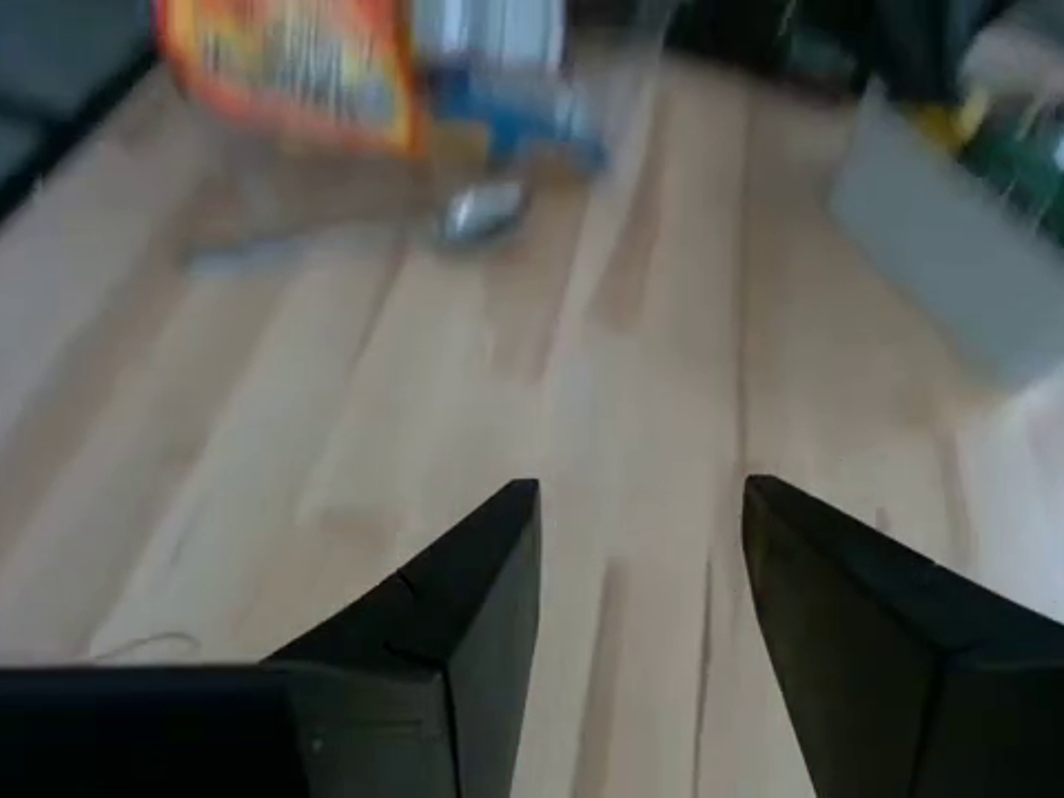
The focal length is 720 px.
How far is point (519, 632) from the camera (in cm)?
8.6
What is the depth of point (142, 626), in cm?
26.8
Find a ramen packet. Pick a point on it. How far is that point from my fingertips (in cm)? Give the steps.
Where the fingertips would meet: pixel (660, 519), depth ≈ 10.9 cm
Ramen packet: pixel (293, 65), depth ≈ 33.0 cm
Ahead = object depth − fingertip depth = 33.0 − 10.9 = 22.1 cm
Right of the fingertips ≈ -14.7 cm
Down from the fingertips ≈ -17.1 cm
Total distance = √(ahead² + right² + down²) = √(22.1² + (-14.7)² + (-17.1)²) = 31.6 cm
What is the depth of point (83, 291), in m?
0.340
